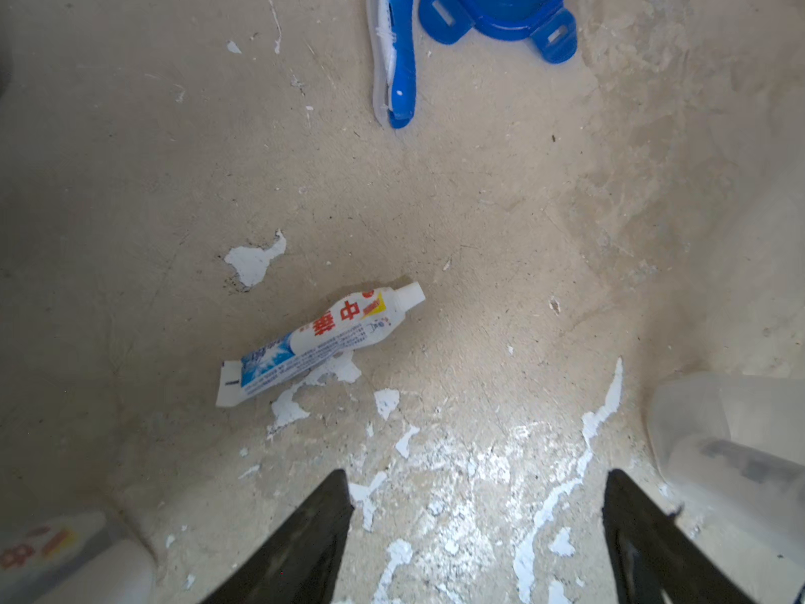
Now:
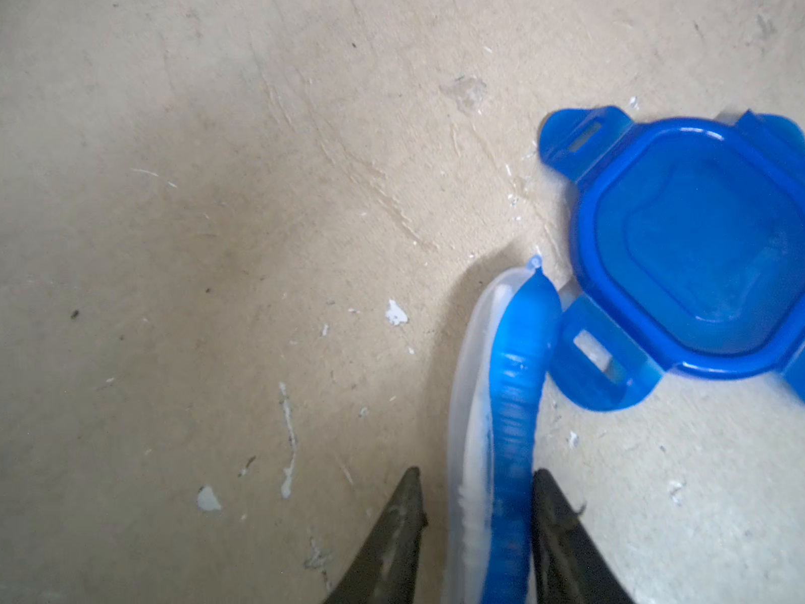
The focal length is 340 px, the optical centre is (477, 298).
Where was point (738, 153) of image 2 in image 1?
out of view
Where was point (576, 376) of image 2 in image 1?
[433, 25]
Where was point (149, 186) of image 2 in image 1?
out of view
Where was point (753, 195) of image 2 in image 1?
out of view
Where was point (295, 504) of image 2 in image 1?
[283, 57]
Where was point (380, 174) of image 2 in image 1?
out of view
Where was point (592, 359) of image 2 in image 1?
[442, 17]
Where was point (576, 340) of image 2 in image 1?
[433, 4]
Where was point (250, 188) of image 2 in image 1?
out of view
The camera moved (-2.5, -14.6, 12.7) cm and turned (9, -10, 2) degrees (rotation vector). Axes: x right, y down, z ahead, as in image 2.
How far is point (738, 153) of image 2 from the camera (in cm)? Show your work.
Same point in image 1: out of view, so can't triangulate
Estimated depth ≈ 12.0 cm
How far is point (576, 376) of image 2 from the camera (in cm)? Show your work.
Same point in image 1: (433, 25)
Lens distortion: small, but non-square pixels can throw off triangulation
Estimated depth ≈ 10.6 cm
